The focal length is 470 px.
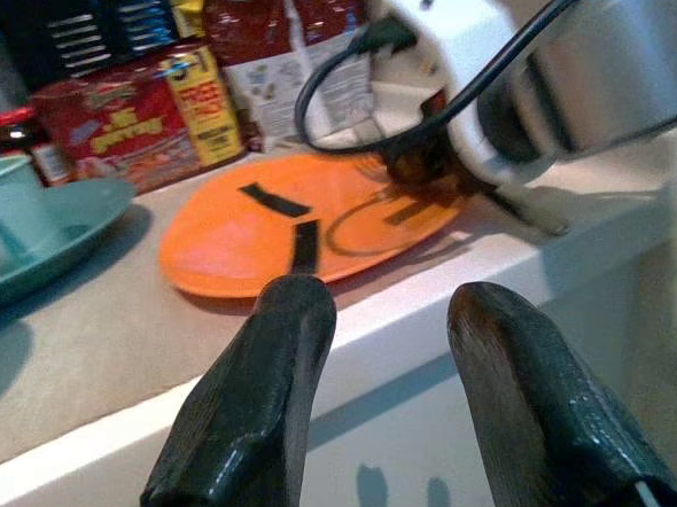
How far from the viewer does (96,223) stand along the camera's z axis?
39.4 cm

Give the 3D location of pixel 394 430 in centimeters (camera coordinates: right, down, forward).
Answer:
(3.3, 10.5, 27.4)

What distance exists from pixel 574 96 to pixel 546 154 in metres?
0.032

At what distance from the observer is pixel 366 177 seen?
1.187 feet

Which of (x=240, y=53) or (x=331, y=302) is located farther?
(x=240, y=53)

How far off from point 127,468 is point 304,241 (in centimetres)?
15.5

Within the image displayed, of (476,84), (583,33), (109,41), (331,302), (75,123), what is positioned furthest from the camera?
(109,41)

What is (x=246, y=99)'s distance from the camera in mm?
500

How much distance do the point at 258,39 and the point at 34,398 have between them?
383mm

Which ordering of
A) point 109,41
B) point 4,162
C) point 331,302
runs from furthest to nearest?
point 109,41 → point 4,162 → point 331,302

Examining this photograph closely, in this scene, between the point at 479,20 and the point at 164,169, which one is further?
the point at 164,169

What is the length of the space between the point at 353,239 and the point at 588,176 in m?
0.154

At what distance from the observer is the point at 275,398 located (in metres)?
0.063

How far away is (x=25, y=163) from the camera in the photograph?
32.7cm

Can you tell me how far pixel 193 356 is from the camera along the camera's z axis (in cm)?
23.3

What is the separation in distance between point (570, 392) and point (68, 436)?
21.6 centimetres

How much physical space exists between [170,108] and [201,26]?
9.5 centimetres

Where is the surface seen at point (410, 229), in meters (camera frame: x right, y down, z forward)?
(0.042, -0.013, 0.272)

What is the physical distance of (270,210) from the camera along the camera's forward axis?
0.355m

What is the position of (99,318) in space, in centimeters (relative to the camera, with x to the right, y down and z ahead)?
(-14.4, 3.9, 28.5)

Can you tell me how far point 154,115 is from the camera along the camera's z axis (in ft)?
1.570

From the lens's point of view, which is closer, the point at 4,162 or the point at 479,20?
the point at 479,20

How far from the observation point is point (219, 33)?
479mm
